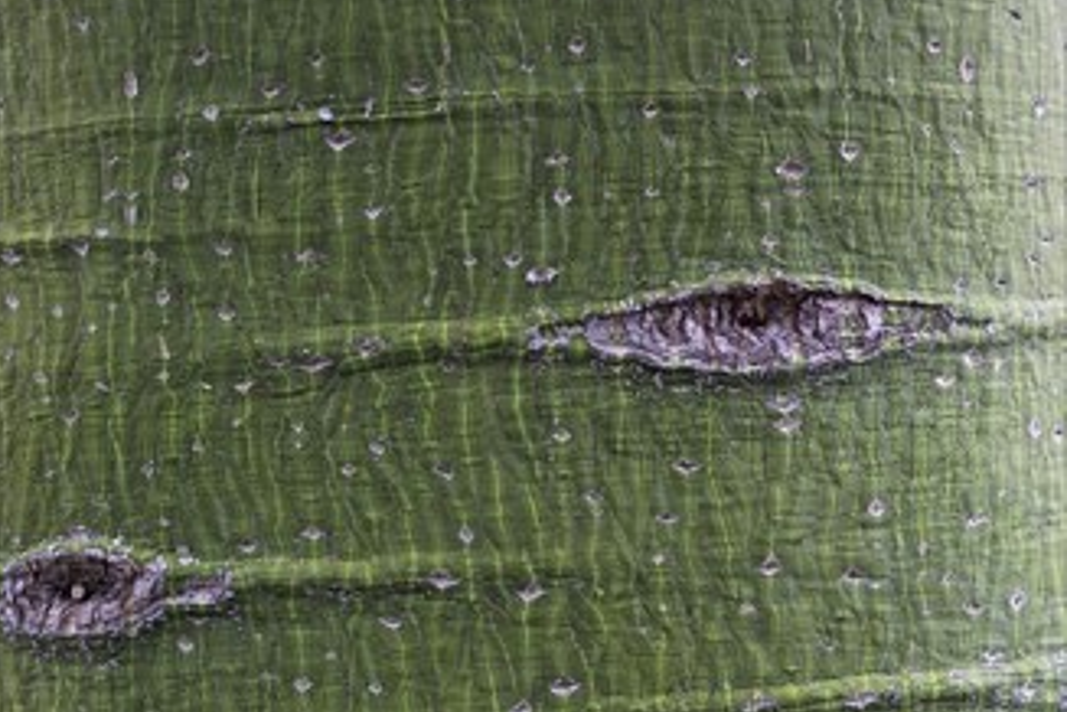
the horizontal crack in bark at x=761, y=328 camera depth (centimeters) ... 80.3
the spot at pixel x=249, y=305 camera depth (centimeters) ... 80.1
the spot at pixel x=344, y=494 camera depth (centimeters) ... 79.9
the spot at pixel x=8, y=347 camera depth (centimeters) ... 82.2
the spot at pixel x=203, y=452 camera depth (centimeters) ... 80.4
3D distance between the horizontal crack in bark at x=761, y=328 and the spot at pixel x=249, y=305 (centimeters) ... 12.5
